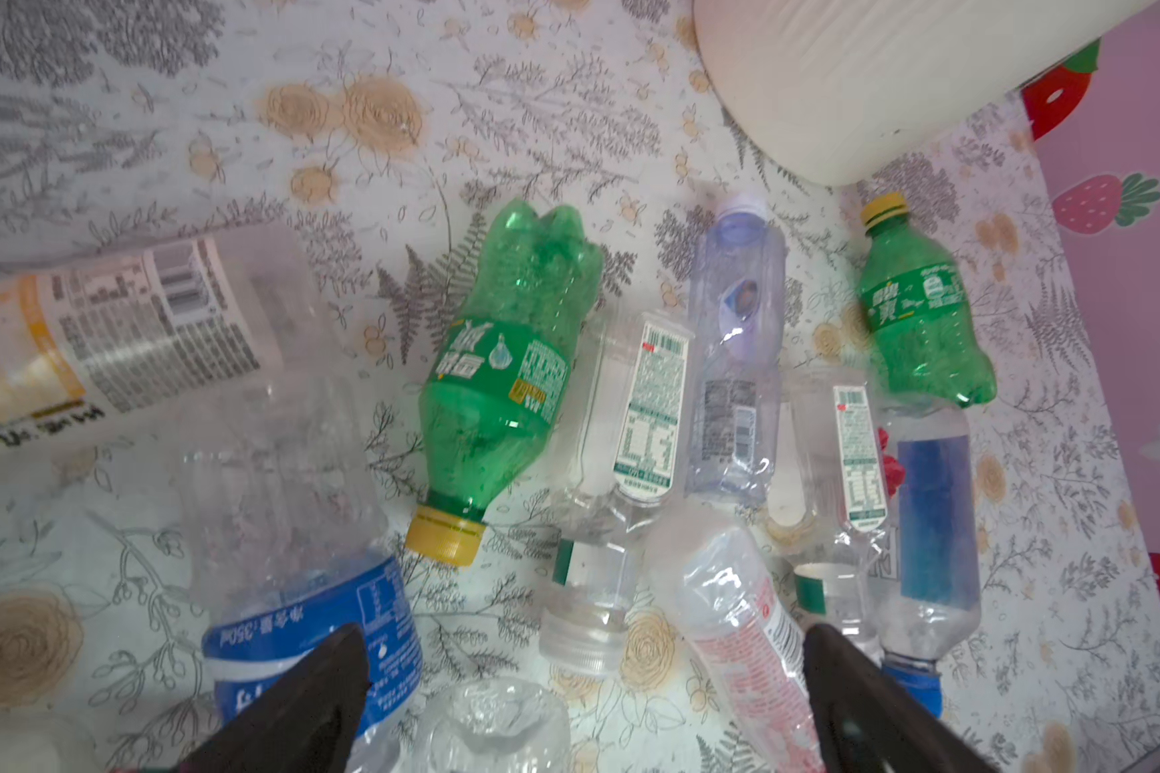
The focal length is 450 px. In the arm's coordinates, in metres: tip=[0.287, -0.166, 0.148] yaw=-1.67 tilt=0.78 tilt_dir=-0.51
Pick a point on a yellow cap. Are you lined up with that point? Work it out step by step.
Yellow cap: at (444, 537)
Going straight down, the gripper lands at: (477, 568)
Offset right in the picture ≈ -0.021 m
Offset up in the picture ≈ 0.017 m
Picture right, in the arm's axes = (cos(yaw), sin(yaw)) = (cos(-1.67), sin(-1.67)) = (-0.099, -0.995)
Picture up, in the arm's axes = (-sin(yaw), cos(yaw)) = (0.995, -0.099)
Move = offset right * picture right + offset up * picture up = -0.021 * (-0.099, -0.995) + 0.017 * (0.995, -0.099) = (0.019, 0.019) m
Target = tip + move = (0.287, -0.166) + (0.019, 0.019) = (0.306, -0.147) m
Length of the move = sqrt(0.019^2 + 0.019^2) = 0.027 m
Lined up (within 0.02 m)? 0.027 >= 0.02, so no
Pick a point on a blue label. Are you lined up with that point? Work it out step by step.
Blue label: at (279, 634)
Going straight down, the gripper lands at: (477, 568)
Offset right in the picture ≈ -0.071 m
Offset up in the picture ≈ -0.008 m
Picture right, in the arm's axes = (cos(yaw), sin(yaw)) = (cos(-1.67), sin(-1.67)) = (-0.099, -0.995)
Picture up, in the arm's axes = (-sin(yaw), cos(yaw)) = (0.995, -0.099)
Move = offset right * picture right + offset up * picture up = -0.071 * (-0.099, -0.995) + (-0.008) * (0.995, -0.099) = (-0.001, 0.071) m
Target = tip + move = (0.287, -0.166) + (-0.001, 0.071) = (0.286, -0.095) m
Length of the move = sqrt((-0.001)^2 + 0.071^2) = 0.071 m
Lined up (within 0.02 m)? 0.071 >= 0.02, so no
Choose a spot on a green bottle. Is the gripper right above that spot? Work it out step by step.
Green bottle: at (502, 367)
Going straight down, the gripper lands at: (477, 568)
Offset right in the picture ≈ -0.004 m
Offset up in the picture ≈ 0.080 m
Picture right, in the arm's axes = (cos(yaw), sin(yaw)) = (cos(-1.67), sin(-1.67)) = (-0.099, -0.995)
Picture up, in the arm's axes = (-sin(yaw), cos(yaw)) = (0.995, -0.099)
Move = offset right * picture right + offset up * picture up = -0.004 * (-0.099, -0.995) + 0.080 * (0.995, -0.099) = (0.080, -0.004) m
Target = tip + move = (0.287, -0.166) + (0.080, -0.004) = (0.367, -0.170) m
Length of the move = sqrt(0.080^2 + (-0.004)^2) = 0.080 m
Lined up (within 0.02 m)? 0.080 >= 0.02, so no
